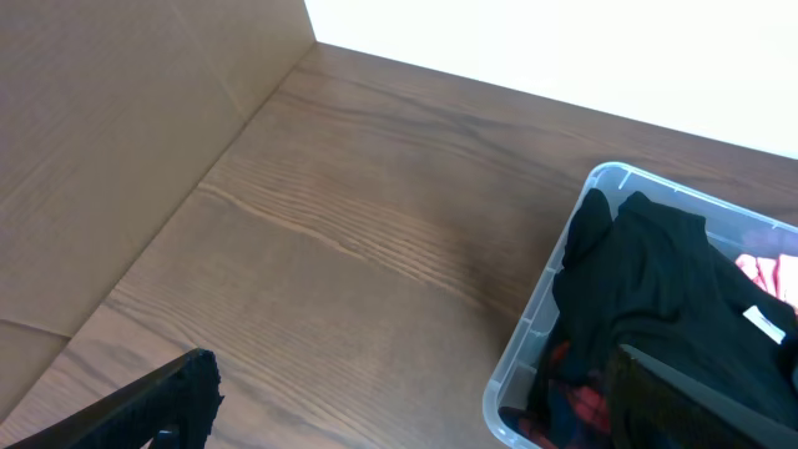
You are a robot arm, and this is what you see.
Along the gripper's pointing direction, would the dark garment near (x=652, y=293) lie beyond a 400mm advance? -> no
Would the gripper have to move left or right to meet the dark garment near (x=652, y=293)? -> right
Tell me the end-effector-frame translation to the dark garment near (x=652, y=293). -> right 200mm / down 117mm / forward 192mm
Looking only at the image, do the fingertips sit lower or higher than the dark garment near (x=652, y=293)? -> lower
